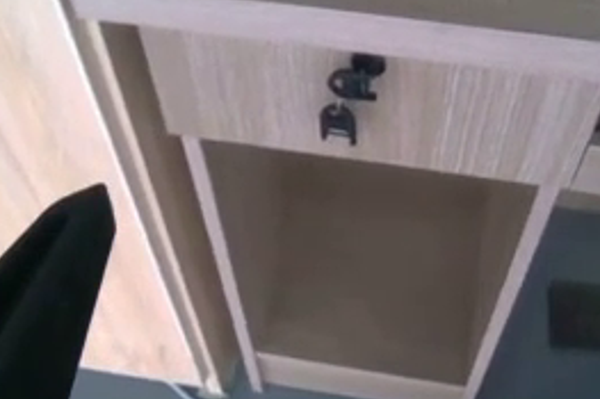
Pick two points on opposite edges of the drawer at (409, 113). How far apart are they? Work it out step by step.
Actual size ≈ 26.2 cm
Opposite edges: (156, 82), (580, 134)
Apparent size = √((580 - 156)² + (134 - 82)²) = 427 px
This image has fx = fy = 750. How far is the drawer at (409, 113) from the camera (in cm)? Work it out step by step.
Distance = focal length · actual size / apparent size = 750 · 26.2 / 427 = 46.0 cm
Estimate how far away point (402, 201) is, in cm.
96.3
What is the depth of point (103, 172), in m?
0.55
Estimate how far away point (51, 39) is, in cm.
44.5
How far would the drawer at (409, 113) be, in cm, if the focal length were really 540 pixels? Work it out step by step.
Distance = focal length · actual size / apparent size = 540 · 26.2 / 427 = 33.1 cm
